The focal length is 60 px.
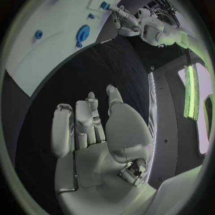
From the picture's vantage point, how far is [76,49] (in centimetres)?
19.3

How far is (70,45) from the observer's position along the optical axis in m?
0.148

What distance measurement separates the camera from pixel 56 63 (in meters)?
0.144

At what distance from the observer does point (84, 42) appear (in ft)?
0.666

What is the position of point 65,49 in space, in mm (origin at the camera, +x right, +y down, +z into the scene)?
(-135, -156, 142)

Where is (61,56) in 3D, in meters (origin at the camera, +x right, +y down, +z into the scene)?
(-0.153, -0.138, 0.144)

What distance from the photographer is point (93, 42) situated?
0.263 metres

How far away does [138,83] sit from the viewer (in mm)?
1374

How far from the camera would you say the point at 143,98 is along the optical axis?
1.495 metres

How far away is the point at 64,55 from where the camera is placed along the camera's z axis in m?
0.157

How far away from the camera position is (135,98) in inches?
46.74
